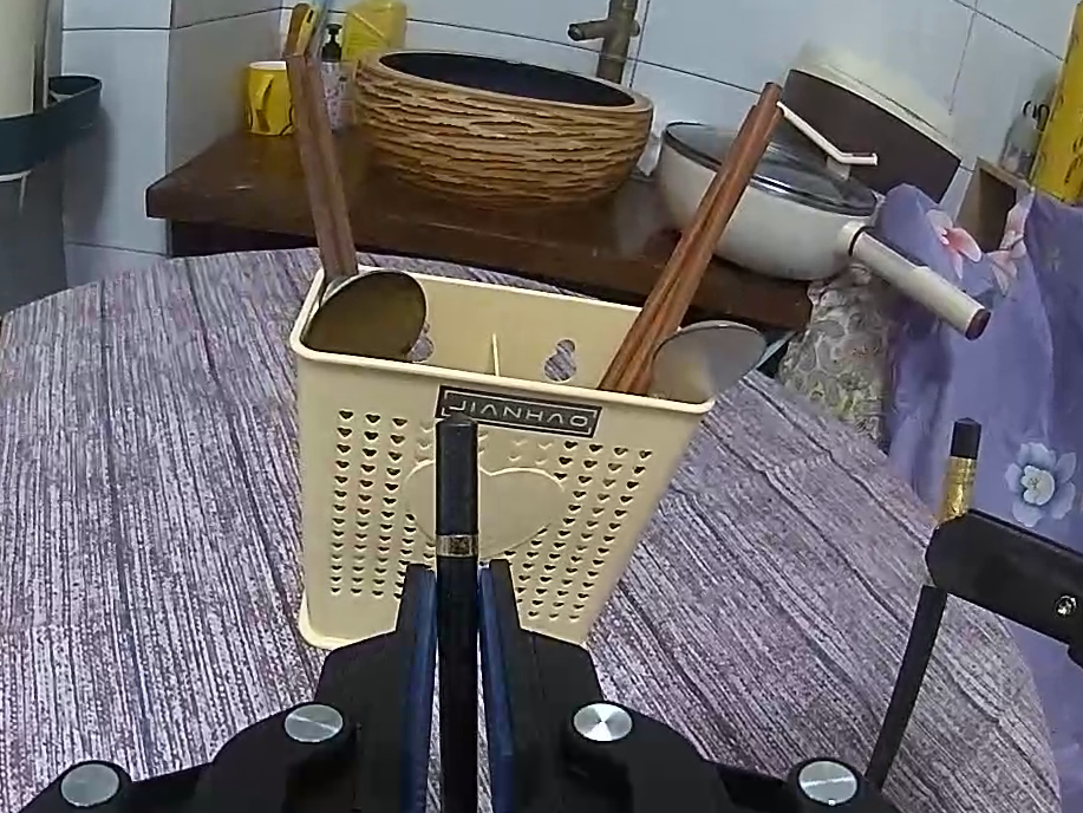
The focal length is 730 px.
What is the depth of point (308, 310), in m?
0.24
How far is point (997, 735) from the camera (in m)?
0.29
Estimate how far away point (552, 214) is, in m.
0.84
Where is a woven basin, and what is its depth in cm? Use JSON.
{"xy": [471, 127], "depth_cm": 73.9}
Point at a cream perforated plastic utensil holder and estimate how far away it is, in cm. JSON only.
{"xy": [545, 339], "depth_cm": 29.3}
